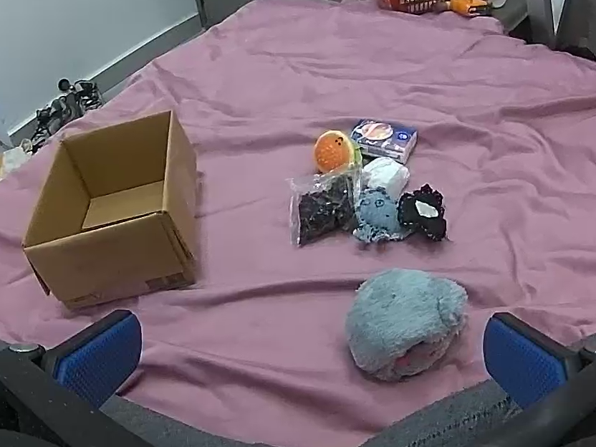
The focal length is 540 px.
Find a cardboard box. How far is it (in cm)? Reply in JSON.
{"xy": [102, 171], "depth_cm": 63.0}
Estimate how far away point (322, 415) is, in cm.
40.0
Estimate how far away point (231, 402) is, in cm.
41.5
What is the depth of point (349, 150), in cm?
57.5
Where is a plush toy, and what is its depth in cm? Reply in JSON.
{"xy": [404, 320], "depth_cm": 38.7}
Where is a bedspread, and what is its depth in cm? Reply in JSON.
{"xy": [587, 220], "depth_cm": 49.1}
